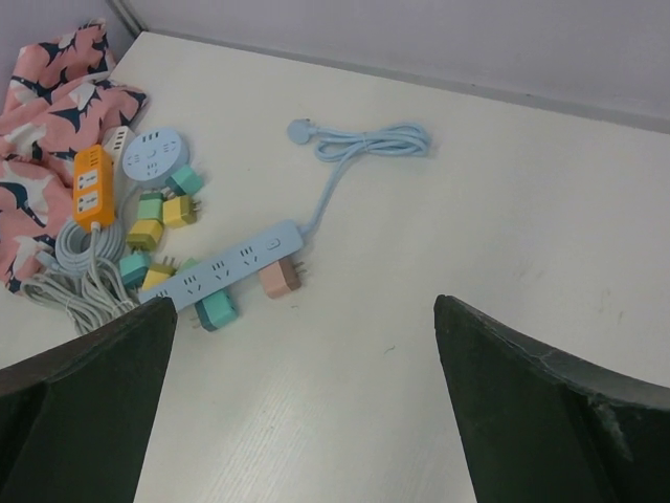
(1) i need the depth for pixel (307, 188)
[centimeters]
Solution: 67.3
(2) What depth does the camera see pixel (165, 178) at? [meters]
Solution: 0.712
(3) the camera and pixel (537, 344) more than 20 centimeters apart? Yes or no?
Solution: no
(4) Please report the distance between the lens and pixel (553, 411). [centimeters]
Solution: 8.0
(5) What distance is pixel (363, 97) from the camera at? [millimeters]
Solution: 720
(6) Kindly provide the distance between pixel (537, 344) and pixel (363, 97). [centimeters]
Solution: 67.1
